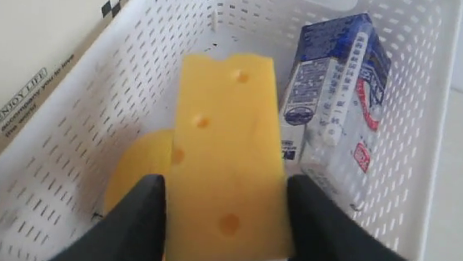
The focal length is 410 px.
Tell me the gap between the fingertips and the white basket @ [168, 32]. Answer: 14 centimetres
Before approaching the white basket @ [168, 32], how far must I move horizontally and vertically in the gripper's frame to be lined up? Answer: 3 centimetres to the left, then 2 centimetres up
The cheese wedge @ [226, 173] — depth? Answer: 11 centimetres
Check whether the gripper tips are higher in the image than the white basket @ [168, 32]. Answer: no
